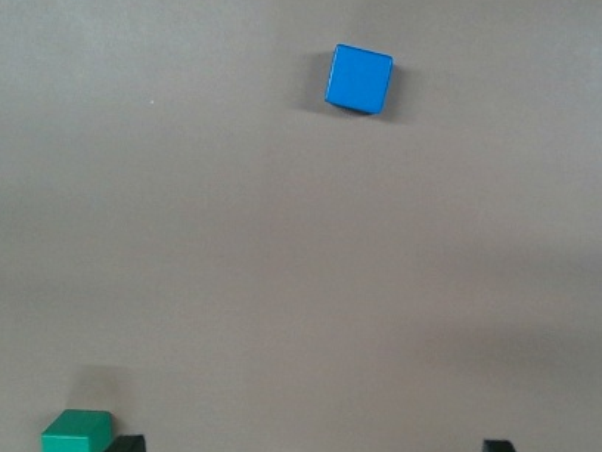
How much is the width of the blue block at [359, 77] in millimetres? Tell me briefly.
Somewhere near 49 millimetres.
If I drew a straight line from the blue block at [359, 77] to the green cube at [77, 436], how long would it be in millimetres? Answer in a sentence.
The distance is about 440 millimetres.
